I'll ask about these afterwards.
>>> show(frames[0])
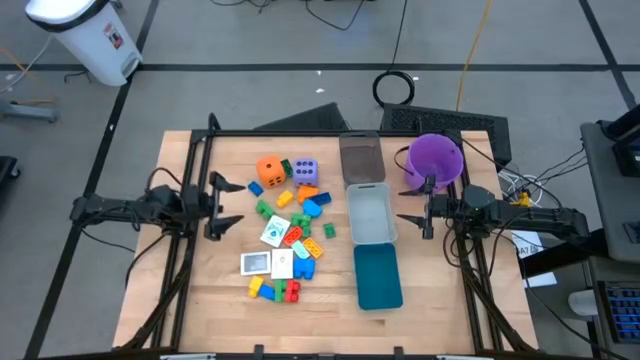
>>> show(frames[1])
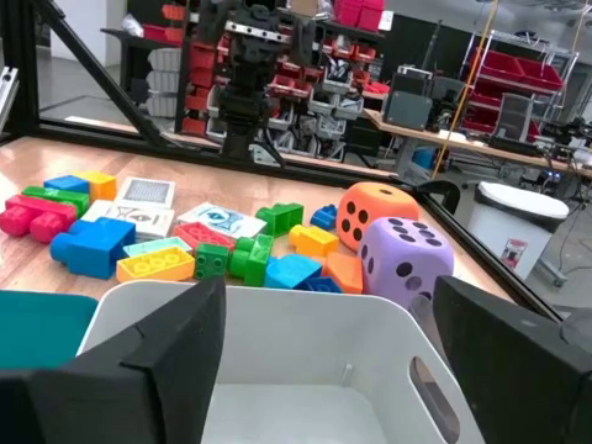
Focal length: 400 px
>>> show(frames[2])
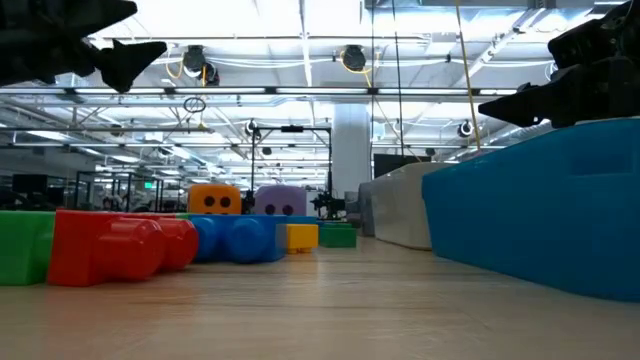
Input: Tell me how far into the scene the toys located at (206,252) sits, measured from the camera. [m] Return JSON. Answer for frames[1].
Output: {"value_m": 0.38}
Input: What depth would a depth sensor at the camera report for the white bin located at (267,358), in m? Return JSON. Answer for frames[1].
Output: {"value_m": 0.28}
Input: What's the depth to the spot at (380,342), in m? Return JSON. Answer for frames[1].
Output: {"value_m": 0.28}
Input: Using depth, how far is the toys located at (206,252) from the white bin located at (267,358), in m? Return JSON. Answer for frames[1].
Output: {"value_m": 0.14}
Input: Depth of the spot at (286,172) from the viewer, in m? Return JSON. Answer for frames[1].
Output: {"value_m": 0.74}
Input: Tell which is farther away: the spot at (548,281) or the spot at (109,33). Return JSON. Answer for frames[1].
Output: {"value": "spot at (109,33)"}
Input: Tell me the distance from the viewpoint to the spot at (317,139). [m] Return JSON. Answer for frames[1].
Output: {"value_m": 2.39}
